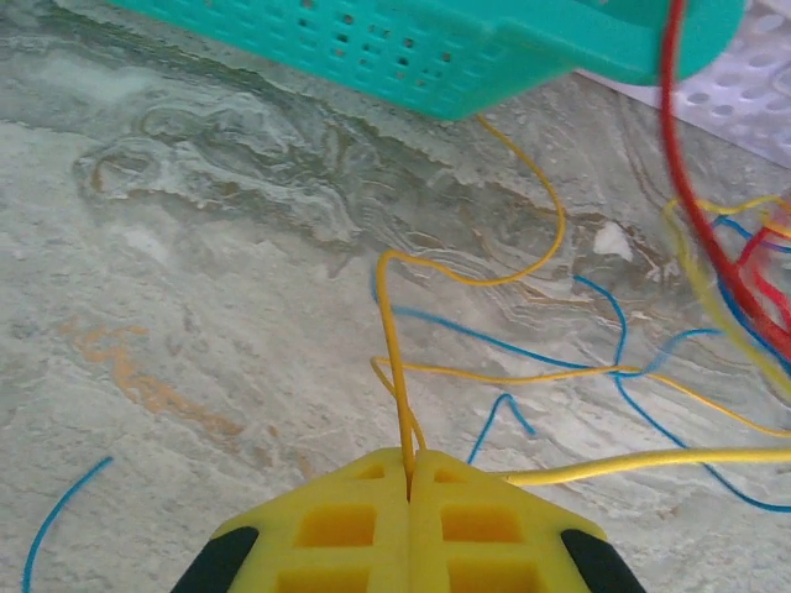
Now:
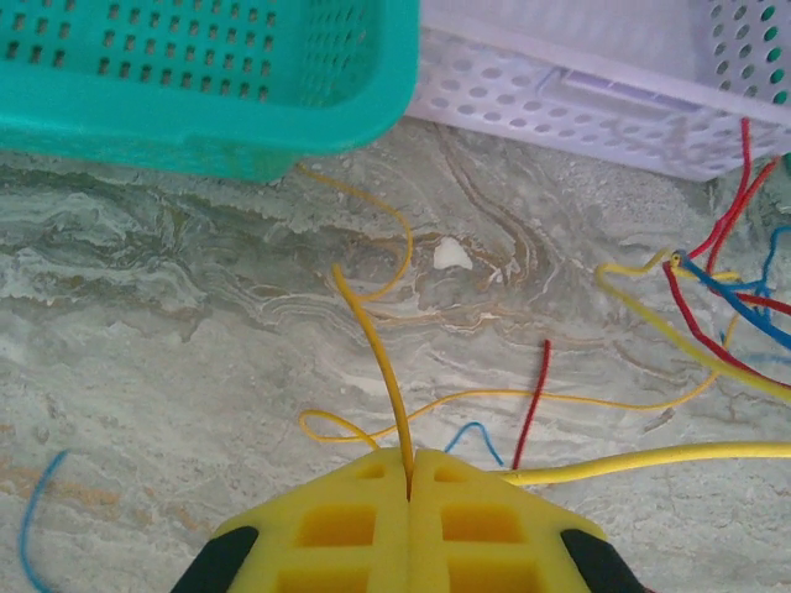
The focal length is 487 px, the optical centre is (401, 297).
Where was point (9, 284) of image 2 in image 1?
[163, 177]
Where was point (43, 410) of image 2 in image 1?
[179, 321]
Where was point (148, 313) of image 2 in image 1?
[299, 238]
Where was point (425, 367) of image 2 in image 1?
[569, 357]
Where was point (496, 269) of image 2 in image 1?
[655, 267]
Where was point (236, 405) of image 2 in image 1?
[374, 357]
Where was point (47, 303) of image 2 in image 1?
[198, 205]
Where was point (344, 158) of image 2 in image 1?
[520, 114]
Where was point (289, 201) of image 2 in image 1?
[459, 148]
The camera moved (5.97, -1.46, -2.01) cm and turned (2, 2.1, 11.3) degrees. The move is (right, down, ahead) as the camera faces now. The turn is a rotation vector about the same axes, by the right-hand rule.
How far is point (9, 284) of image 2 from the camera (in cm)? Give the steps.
In image 1: (163, 177)
Lens distortion: small
Corrected for the turn = (163, 177) rotated by (-2, -2.1, -11.3) degrees = (125, 244)
Parallax in x = 125 - 9 = 116 px
Pixels from centre = 125 - 401 = -276 px
Depth = (focal length * move right - pixels from centre * move ahead) / parallax = (487 * 5.97 - (-276) * (-2.01)) / 116 = (2907.39 - 554.76) / 116 = 2352.63 / 116 = 20.3 cm
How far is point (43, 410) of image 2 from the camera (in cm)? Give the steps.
In image 1: (179, 321)
Lens distortion: small
Corrected for the turn = (179, 321) rotated by (-2, -2.1, -11.3) degrees = (167, 384)
Parallax in x = 167 - 43 = 124 px
Pixels from centre = 167 - 401 = -234 px
Depth = (focal length * move right - pixels from centre * move ahead) / parallax = (487 * 5.97 - (-234) * (-2.01)) / 124 = (2907.39 - 470.34) / 124 = 2437.05 / 124 = 19.7 cm
